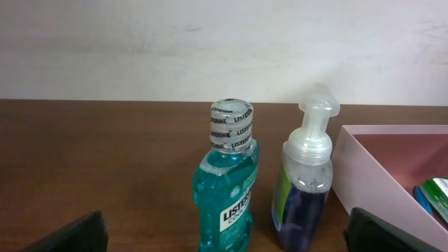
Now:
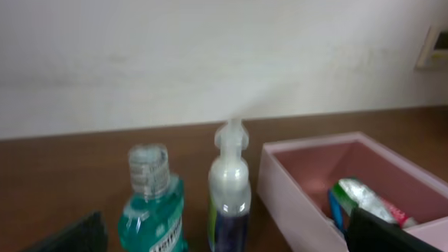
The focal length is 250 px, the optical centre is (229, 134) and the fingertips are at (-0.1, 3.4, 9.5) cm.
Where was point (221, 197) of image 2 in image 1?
[298, 169]
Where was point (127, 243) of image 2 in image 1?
[200, 198]
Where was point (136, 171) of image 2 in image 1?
[219, 120]
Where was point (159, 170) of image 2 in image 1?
[243, 124]
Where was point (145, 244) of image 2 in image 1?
[219, 202]
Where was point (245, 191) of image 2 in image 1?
[325, 167]
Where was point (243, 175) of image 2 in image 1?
[327, 149]
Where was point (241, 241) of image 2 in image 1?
[312, 225]
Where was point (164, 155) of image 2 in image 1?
[250, 107]
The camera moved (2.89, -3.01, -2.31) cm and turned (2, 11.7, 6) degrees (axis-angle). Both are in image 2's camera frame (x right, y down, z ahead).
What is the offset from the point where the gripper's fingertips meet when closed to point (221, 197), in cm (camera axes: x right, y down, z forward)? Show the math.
Same point in image 1: (298, 169)
Lens distortion: small
Without the rotation = (298, 169) rotated by (-2, -11.7, -6) degrees = (249, 172)
Parallax in x = 249 - 221 = 28 px
Pixels from centre = 249 - 229 = 20 px
Depth = (focal length · move right - pixels from centre · move ahead) / parallax = (250 · 2.89 - 20 · (-2.31)) / 28 = (722.5 - (-46.2)) / 28 = 768.7 / 28 = 27.5 cm
Right of the camera = (x - centre x) · depth / focal length = (221 - 229) · 27.5 / 250 = -0.9 cm
Down from the camera = (y - centre y) · depth / focal length = (197 - 134) · 27.5 / 250 = 6.9 cm
From the fingertips = (right, down, depth) - fingertips = (-0.9, 6.9, 27.5) - (-0.1, 3.4, 9.5) = (-0.8, 3.5, 18.0) cm
If I closed now, would that point be between the fingertips? no
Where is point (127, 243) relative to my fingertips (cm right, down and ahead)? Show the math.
Same point in image 1: (200, 198)
Lens distortion: small
Without the rotation = (200, 198) rotated by (-2, -11.7, -6) degrees = (154, 216)
Parallax in x = 154 - 127 = 27 px
Pixels from centre = 154 - 229 = -75 px
Depth = (focal length · move right - pixels from centre · move ahead) / parallax = (250 · 2.89 - (-75) · (-2.31)) / 27 = (722.5 - 173.25) / 27 = 549.25 / 27 = 20.3 cm
Right of the camera = (x - centre x) · depth / focal length = (127 - 229) · 20.3 / 250 = -8.3 cm
Down from the camera = (y - centre y) · depth / focal length = (243 - 134) · 20.3 / 250 = 8.9 cm
From the fingertips = (right, down, depth) - fingertips = (-8.3, 8.9, 20.3) - (-0.1, 3.4, 9.5) = (-8.2, 5.5, 10.8) cm
If I closed now, would that point be between the fingertips? no
